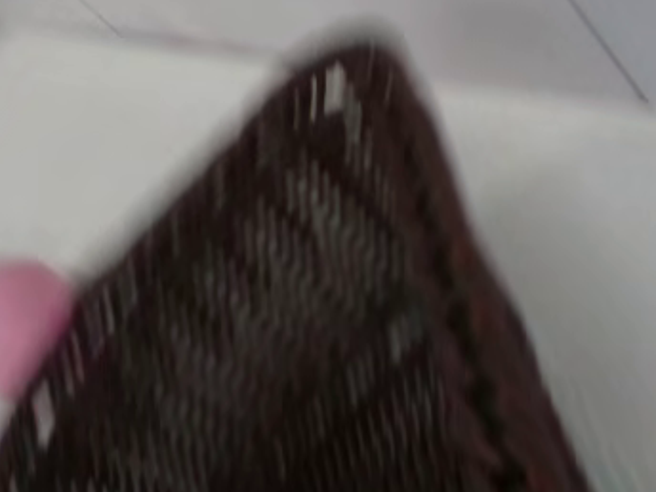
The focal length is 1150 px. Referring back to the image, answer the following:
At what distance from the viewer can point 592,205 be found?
0.46 meters

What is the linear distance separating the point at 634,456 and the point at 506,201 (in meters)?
0.13

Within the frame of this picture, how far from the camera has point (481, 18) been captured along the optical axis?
446 mm

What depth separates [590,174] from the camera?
46.4 cm

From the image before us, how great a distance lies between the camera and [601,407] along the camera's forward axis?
0.41 meters

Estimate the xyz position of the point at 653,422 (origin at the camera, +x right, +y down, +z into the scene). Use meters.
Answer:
(0.109, 0.059, 0.395)

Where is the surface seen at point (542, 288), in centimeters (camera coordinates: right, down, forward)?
(8.3, 1.6, 45.1)

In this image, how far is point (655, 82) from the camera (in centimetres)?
42.1

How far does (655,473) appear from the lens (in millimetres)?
385

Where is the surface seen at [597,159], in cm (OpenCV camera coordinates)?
(10.8, -3.5, 46.4)

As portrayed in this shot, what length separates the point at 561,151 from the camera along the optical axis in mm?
478

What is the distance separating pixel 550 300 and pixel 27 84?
0.55m

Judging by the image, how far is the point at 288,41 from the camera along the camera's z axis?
57.3 centimetres

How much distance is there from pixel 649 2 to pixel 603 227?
10.2cm

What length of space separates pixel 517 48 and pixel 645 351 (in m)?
0.13

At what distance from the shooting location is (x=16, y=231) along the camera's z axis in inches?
30.08

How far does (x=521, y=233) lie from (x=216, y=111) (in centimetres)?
26.5

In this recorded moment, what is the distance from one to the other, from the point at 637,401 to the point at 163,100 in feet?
1.33
